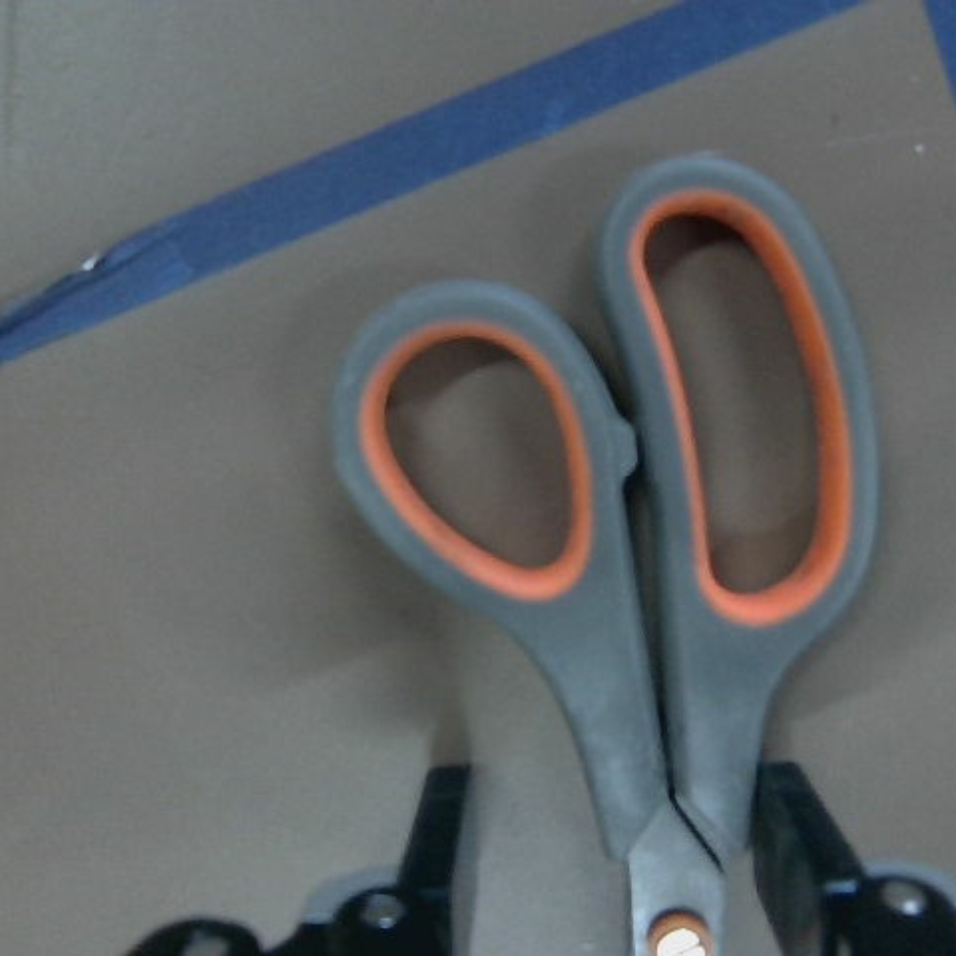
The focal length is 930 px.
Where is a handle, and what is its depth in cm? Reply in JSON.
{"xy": [731, 642], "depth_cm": 13.9}
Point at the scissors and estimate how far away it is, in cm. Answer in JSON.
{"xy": [670, 777], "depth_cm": 14.5}
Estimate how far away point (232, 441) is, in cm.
14.2
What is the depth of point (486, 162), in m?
0.137
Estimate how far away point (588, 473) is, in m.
0.135
